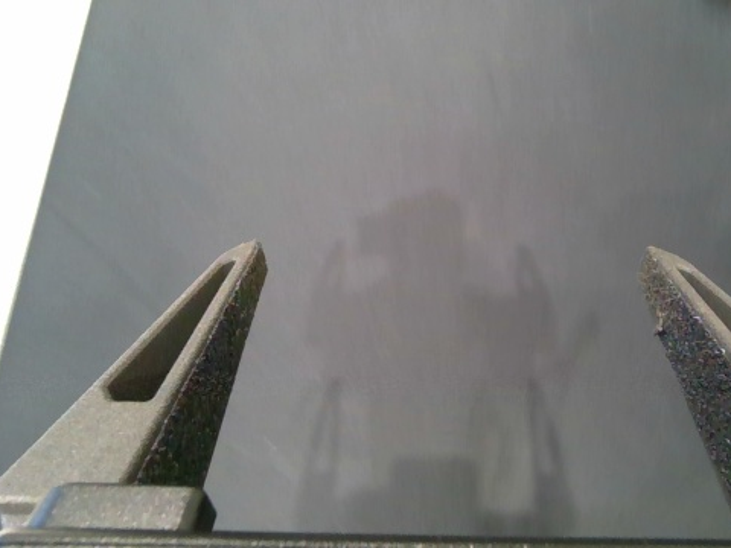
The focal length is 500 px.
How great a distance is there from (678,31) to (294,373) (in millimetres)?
308

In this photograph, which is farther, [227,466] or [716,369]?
[227,466]

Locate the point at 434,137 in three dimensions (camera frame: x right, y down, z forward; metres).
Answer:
(0.041, -0.079, 0.285)

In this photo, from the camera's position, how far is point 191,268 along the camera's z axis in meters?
0.28

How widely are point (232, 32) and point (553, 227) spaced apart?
23.7 centimetres

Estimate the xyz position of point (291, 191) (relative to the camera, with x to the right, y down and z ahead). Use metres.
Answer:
(-0.041, -0.047, 0.285)

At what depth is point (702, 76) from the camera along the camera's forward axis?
0.28 m

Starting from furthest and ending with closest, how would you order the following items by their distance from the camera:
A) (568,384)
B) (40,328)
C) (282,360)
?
1. (40,328)
2. (282,360)
3. (568,384)

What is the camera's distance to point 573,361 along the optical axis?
0.778ft

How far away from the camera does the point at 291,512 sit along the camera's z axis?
9.06 inches

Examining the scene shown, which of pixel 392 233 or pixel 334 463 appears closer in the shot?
pixel 334 463

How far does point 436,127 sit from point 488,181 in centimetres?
4.6

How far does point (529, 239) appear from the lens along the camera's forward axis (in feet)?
0.85

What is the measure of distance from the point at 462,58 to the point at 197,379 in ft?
0.91

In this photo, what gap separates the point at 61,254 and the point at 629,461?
0.31 meters

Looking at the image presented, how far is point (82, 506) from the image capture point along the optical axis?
6.4 centimetres

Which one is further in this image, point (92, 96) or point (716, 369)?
point (92, 96)

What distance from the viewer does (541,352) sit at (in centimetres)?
24.0

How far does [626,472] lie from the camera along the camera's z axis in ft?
0.72

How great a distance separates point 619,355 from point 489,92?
0.17m

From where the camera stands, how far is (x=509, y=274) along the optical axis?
0.26m

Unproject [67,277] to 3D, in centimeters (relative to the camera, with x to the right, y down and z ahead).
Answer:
(-16.1, 0.2, 28.3)

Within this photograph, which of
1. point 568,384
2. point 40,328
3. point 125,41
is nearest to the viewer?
point 568,384
